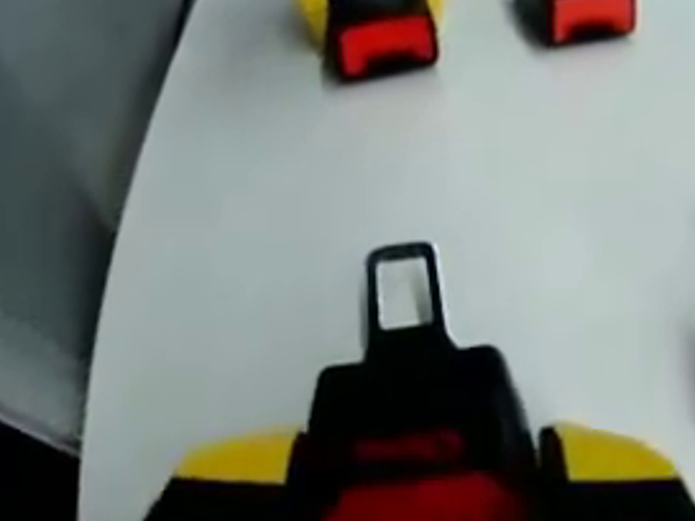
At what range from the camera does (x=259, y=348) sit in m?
0.166

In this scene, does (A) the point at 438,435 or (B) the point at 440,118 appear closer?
(A) the point at 438,435

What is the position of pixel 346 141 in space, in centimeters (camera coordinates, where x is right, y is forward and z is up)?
(-0.1, 22.2, 5.0)

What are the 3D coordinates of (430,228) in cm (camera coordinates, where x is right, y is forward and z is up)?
(2.8, 18.0, 1.1)

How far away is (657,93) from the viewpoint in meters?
0.197

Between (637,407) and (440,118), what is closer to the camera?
(637,407)

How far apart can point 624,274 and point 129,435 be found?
16.1 cm

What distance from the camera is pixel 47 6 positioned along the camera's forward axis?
0.851 ft

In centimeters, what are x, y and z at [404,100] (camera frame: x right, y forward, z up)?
(2.5, 23.2, 7.1)

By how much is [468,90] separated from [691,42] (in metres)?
0.124

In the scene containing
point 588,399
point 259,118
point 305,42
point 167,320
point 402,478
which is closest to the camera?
point 402,478

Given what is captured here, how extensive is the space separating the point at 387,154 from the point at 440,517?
144mm

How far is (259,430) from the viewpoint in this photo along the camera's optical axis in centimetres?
14.7

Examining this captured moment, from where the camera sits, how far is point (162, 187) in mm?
233

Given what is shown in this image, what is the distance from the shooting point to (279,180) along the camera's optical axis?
21.6 centimetres

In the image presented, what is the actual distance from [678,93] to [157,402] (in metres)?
0.237

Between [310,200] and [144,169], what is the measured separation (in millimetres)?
97

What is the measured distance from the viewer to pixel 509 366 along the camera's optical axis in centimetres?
14.1

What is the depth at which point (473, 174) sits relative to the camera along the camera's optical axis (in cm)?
19.1

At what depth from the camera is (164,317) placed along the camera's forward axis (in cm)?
18.3

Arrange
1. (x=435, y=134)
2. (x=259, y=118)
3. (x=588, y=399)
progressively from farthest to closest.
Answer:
(x=259, y=118) → (x=435, y=134) → (x=588, y=399)

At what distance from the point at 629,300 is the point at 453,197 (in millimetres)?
72
